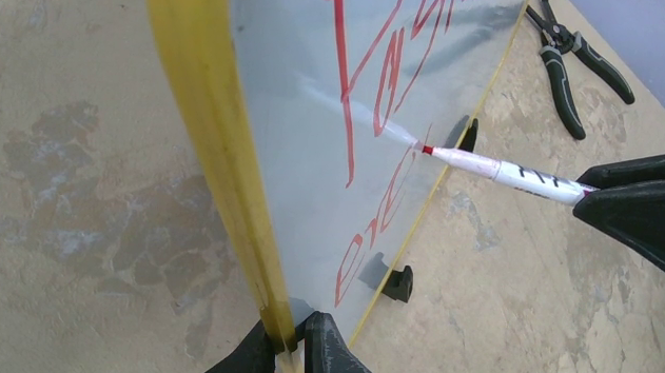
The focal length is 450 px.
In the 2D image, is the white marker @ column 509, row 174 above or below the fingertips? Above
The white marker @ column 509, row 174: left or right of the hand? Right
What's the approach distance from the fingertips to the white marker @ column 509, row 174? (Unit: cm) Approx. 7.3cm
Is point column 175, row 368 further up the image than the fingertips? No
